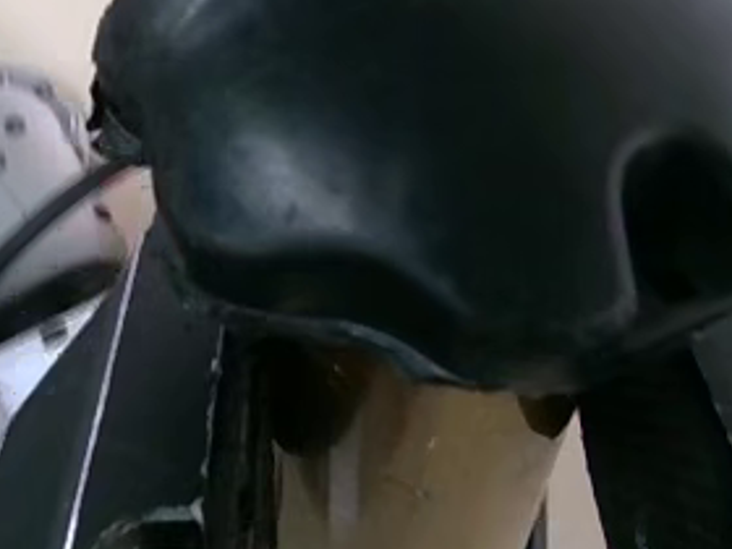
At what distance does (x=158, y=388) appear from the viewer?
2.61 inches

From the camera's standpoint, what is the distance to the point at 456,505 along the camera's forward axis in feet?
0.267

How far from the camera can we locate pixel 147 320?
71 mm

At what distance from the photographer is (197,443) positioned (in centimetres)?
6.3

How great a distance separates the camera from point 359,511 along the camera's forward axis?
8.2 cm

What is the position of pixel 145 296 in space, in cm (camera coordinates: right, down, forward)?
(-1.6, 0.2, 7.3)

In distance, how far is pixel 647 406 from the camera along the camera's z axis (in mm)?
75

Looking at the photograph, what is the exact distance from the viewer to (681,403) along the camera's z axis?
7.1 cm

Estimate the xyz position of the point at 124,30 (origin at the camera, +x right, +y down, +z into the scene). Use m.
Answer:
(-0.015, -0.015, 0.061)

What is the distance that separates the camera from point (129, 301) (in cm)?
7.2

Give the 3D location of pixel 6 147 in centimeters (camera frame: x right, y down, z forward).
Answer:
(-9.5, -3.3, 26.2)

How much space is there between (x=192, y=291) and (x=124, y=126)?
0.038 ft

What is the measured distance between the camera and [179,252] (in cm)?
5.9

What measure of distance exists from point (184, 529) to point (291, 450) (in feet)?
0.072

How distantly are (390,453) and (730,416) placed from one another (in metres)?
0.023

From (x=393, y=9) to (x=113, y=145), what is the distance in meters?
0.022
